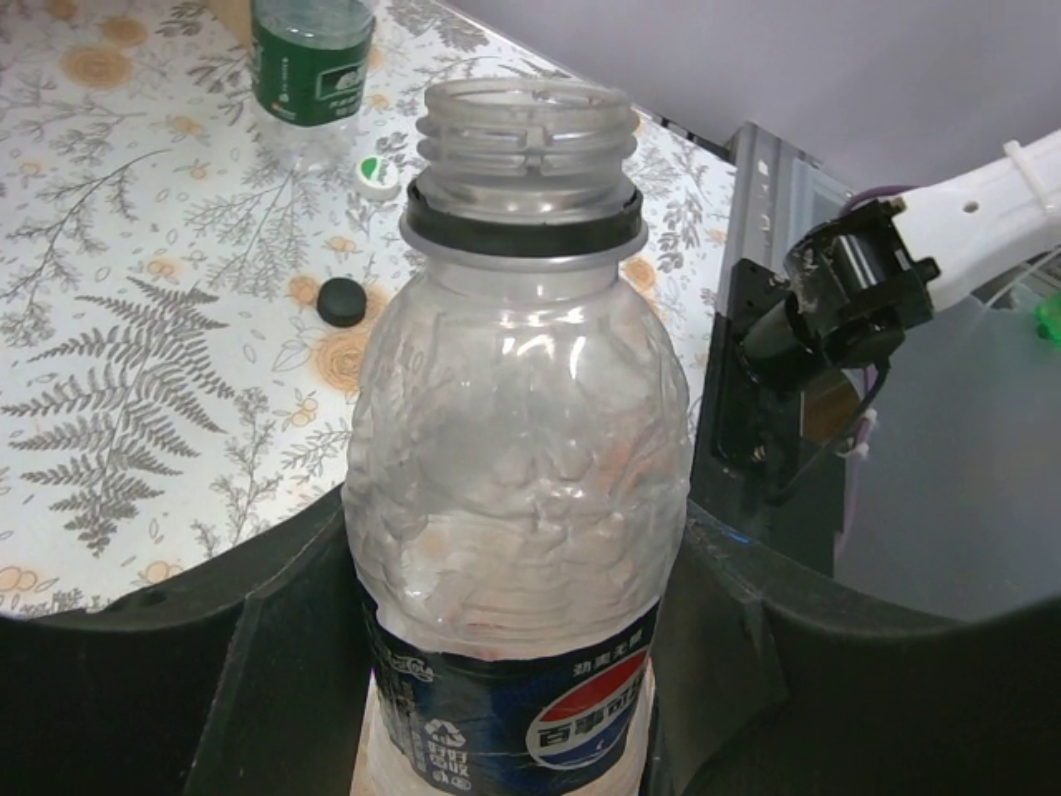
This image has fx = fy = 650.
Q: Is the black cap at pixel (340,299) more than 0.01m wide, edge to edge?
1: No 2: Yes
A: 2
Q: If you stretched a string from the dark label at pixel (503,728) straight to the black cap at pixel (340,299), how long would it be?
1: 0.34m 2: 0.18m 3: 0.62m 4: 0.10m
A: 1
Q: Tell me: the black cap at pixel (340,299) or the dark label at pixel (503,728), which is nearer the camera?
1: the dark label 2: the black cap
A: 1
